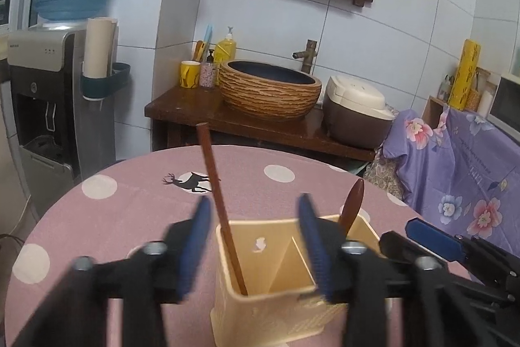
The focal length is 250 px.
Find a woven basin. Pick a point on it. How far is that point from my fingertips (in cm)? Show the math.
Where the fingertips would meet: at (254, 202), depth ~ 13.1 cm
Woven basin: at (262, 90), depth ~ 76.6 cm
Ahead = object depth - fingertip depth = 76.6 - 13.1 = 63.5 cm
Right of the fingertips ~ 2.3 cm
Down from the fingertips ~ -17.8 cm
Distance = sqrt(ahead**2 + right**2 + down**2) = sqrt(63.5**2 + 2.3**2 + (-17.8)**2) = 66.0 cm
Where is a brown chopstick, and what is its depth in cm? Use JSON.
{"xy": [203, 129], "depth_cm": 16.4}
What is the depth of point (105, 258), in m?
0.27
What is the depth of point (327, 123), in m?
0.82
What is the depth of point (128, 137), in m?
0.90
